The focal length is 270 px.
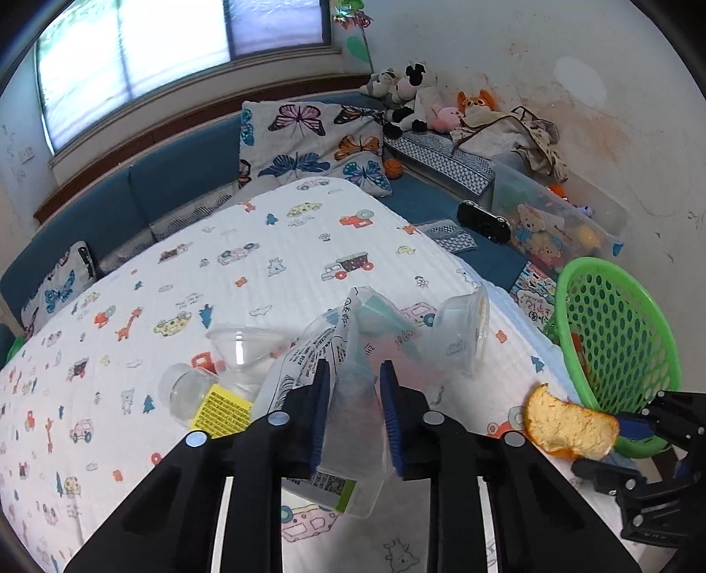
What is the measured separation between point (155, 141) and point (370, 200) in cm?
121.5

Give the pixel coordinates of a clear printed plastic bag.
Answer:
(353, 352)

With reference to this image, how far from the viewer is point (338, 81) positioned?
109.3 centimetres

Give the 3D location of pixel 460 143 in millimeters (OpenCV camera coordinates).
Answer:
(384, -558, 801)

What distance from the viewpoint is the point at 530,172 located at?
699 mm

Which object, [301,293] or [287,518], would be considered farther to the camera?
[301,293]

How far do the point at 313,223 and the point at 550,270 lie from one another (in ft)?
2.221

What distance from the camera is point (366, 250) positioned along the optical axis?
293mm

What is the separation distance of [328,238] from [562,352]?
28.0 cm

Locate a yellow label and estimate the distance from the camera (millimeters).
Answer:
(222, 413), 131 millimeters

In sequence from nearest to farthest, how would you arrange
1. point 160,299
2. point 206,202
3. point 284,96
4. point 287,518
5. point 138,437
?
point 287,518, point 138,437, point 160,299, point 206,202, point 284,96

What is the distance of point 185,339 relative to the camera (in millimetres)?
228

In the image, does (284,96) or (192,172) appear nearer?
(192,172)

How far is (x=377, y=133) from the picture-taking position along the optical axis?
98.2cm

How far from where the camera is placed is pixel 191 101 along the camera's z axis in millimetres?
1061

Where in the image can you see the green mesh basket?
(617, 335)

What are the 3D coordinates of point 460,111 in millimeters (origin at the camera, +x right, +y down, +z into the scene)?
(423, -734, 810)

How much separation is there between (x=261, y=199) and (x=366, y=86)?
1.023 meters

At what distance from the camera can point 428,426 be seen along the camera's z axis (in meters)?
0.072

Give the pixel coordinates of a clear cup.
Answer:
(242, 348)

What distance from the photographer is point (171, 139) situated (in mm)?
798

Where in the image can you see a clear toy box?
[560,220]
